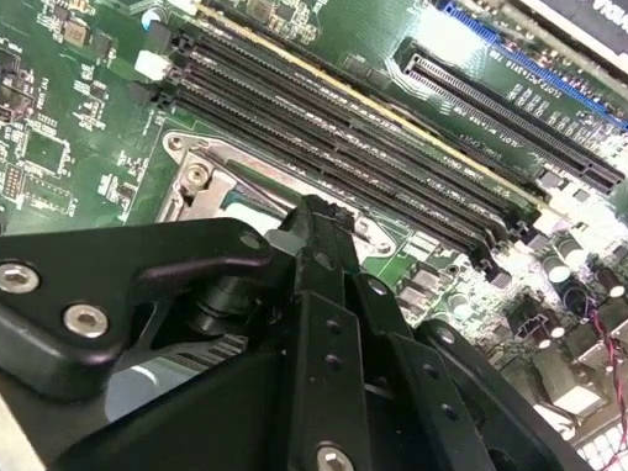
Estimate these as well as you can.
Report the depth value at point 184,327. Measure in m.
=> 0.103 m.
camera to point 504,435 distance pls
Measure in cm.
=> 9.8 cm.
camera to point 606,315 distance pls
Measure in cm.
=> 21.7 cm.
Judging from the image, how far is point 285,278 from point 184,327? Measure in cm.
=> 2.6 cm.
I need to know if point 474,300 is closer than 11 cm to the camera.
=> No.
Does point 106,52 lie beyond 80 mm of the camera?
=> Yes.
